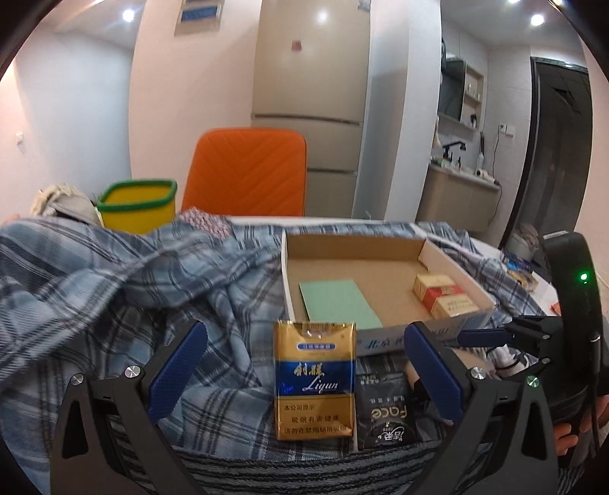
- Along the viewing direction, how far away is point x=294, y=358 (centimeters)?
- I'd say 14.2 cm.
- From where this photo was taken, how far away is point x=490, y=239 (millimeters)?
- I'd say 1562 mm.
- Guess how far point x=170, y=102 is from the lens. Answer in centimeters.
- 109.8 cm from the camera.
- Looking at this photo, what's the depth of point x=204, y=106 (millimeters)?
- About 1172 mm from the camera.
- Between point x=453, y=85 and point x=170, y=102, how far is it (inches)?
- It's about 82.8 in.
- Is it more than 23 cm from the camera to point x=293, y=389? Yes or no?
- no
